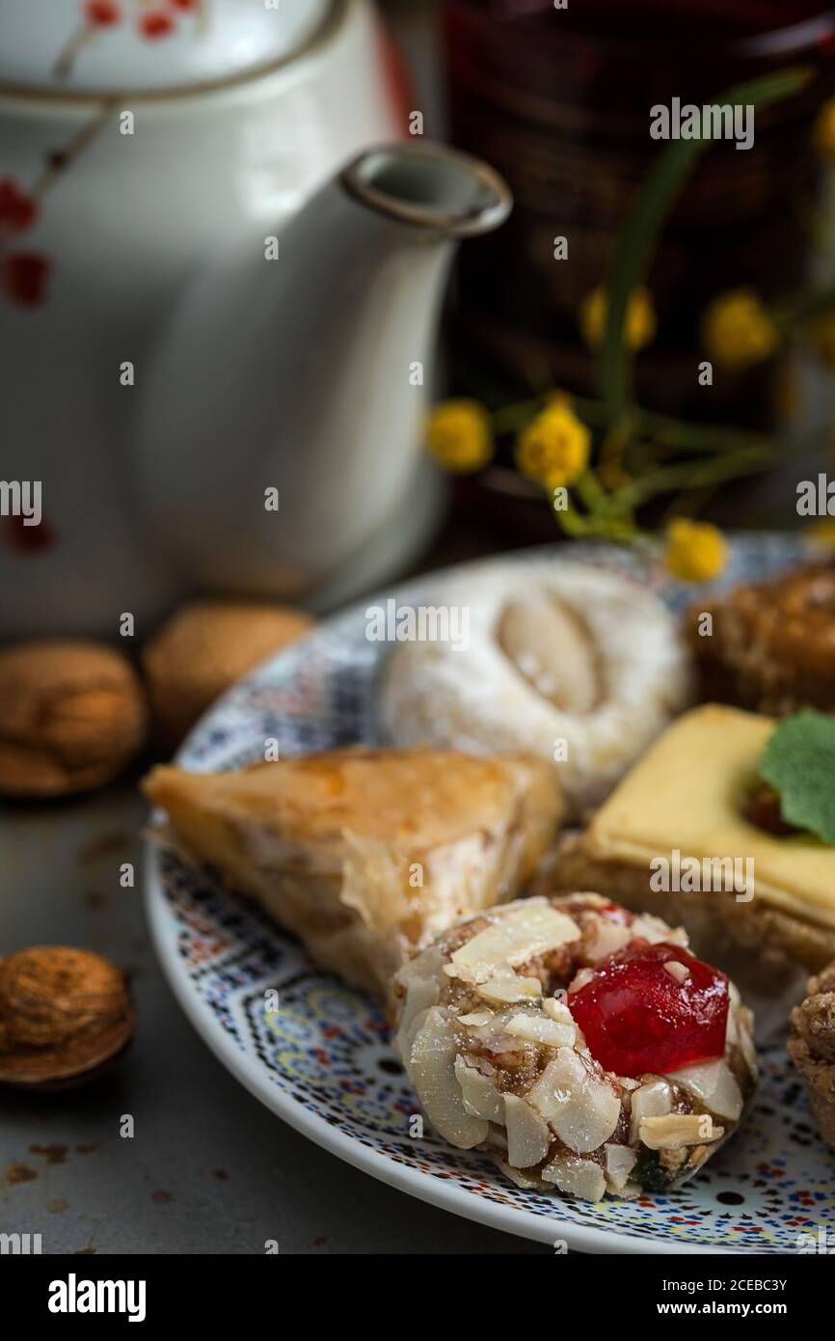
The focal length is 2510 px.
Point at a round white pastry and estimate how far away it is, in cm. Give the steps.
Position in the image: (546, 1059)
Opposite edges: (398, 973), (739, 1121)
Apparent size = sqrt((739 - 398)**2 + (1121 - 973)**2) = 372 px
Actual size ~ 4.5 cm
Distance = focal length * actual size / apparent size = 2510 * 4.5 / 372 = 30.4 cm
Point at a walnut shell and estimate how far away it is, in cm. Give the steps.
Position in the image: (210, 656)
Opposite edges: (151, 700), (285, 606)
Apparent size = sqrt((285 - 151)**2 + (700 - 606)**2) = 164 px
Actual size ~ 2.6 cm
Distance = focal length * actual size / apparent size = 2510 * 2.6 / 164 = 39.8 cm
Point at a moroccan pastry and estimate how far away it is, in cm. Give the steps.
Position in the image: (366, 845)
Opposite edges: (177, 837), (547, 845)
Apparent size = sqrt((547 - 177)**2 + (845 - 837)**2) = 370 px
Actual size ~ 5.0 cm
Distance = focal length * actual size / apparent size = 2510 * 5.0 / 370 = 33.9 cm
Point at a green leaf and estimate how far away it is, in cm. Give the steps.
Position in the image: (656, 217)
Opposite edges: (602, 395), (779, 69)
Apparent size = sqrt((779 - 602)**2 + (395 - 69)**2) = 371 px
Actual size ~ 5.7 cm
Distance = focal length * actual size / apparent size = 2510 * 5.7 / 371 = 38.6 cm
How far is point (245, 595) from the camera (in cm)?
40.7
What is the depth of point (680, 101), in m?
0.399
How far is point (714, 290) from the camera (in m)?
0.418
